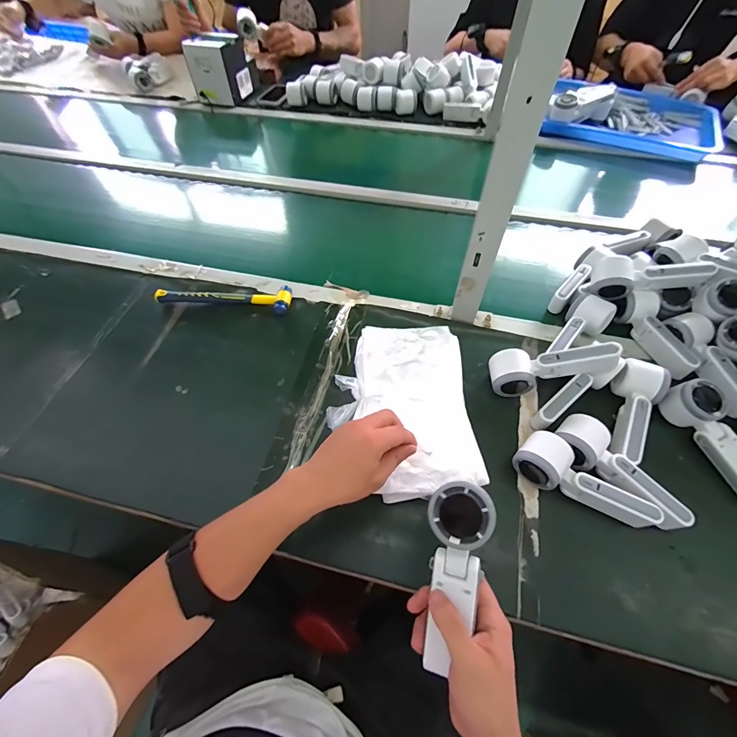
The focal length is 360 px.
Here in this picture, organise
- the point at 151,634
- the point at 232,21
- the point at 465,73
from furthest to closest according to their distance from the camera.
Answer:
the point at 232,21 → the point at 465,73 → the point at 151,634

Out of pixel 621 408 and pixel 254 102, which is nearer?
pixel 621 408

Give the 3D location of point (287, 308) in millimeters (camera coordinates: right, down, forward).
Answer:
(-145, -108, 641)

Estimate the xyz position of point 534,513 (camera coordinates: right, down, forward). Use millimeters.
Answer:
(212, 185, 456)

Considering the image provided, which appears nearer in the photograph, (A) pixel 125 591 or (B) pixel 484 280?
(A) pixel 125 591

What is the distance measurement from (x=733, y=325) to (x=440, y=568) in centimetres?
55.2

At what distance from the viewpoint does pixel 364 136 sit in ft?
6.549

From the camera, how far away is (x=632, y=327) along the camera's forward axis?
1.968ft

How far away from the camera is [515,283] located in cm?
68.9

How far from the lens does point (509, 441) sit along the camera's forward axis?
1.679 ft

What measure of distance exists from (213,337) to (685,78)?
4.856 ft

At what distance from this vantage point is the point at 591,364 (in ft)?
1.625

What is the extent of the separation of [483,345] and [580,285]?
0.706 feet

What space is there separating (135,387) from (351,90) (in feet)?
3.342

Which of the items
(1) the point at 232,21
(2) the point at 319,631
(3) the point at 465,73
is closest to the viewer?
(2) the point at 319,631

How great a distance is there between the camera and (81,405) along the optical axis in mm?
557

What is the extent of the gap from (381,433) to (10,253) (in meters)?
0.908

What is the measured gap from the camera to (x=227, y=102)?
1.067 meters

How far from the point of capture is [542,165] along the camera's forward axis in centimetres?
106.6

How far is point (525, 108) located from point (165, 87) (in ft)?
4.503

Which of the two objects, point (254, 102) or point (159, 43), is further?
point (159, 43)

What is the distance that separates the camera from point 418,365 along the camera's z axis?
0.513m

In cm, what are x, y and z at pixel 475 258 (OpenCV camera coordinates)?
(15.1, -15.6, 50.7)
